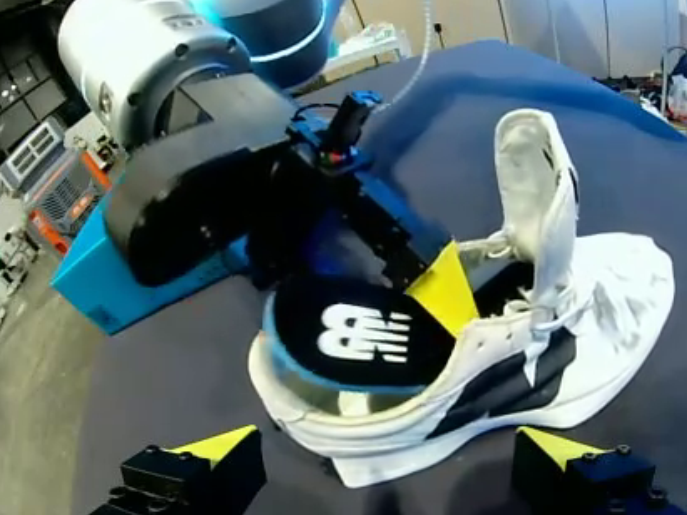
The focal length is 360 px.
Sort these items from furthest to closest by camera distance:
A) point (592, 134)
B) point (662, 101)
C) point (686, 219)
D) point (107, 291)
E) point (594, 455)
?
point (662, 101) > point (107, 291) > point (592, 134) > point (686, 219) > point (594, 455)

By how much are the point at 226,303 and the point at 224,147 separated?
305mm

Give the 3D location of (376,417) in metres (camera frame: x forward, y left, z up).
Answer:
(0.158, -0.015, -0.077)

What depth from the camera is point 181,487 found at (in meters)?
0.06

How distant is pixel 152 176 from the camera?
116mm

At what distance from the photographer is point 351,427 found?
0.529ft

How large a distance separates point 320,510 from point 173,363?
0.26 metres

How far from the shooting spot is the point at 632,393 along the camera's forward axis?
0.17 metres

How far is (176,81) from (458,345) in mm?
197

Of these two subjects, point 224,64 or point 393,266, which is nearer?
point 393,266

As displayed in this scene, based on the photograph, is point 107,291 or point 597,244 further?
point 107,291

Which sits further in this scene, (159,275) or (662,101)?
(662,101)

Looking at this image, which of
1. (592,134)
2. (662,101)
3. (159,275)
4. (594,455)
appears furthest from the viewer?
(662,101)

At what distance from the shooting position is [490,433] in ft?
0.65

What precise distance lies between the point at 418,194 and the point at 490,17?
1.95 m

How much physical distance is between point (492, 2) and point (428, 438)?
7.331 ft

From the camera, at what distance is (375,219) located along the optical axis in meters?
0.16

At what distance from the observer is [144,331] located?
44.7 cm

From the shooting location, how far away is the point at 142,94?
6.03 inches

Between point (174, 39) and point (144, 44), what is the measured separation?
20 mm

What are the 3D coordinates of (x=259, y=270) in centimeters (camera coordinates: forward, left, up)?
(20.0, 4.8, -0.7)

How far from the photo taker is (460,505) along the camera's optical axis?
17.2 cm

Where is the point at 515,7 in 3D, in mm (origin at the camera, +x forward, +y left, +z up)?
(1522, -929, 1530)
